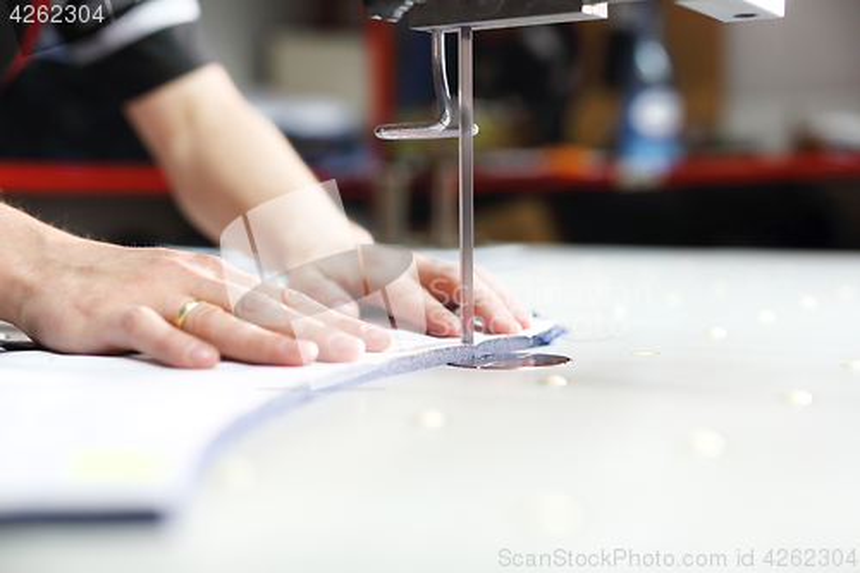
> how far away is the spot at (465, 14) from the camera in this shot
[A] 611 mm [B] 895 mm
A
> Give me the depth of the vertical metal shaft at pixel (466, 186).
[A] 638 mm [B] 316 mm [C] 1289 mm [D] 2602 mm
A
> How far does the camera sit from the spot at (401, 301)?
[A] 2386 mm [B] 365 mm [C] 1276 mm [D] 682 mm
D
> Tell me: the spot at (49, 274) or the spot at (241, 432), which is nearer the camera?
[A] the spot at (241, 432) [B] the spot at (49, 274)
A
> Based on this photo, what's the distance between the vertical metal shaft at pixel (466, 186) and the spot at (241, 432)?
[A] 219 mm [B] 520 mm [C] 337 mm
A
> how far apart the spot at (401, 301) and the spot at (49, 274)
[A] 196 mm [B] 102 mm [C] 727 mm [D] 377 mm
A
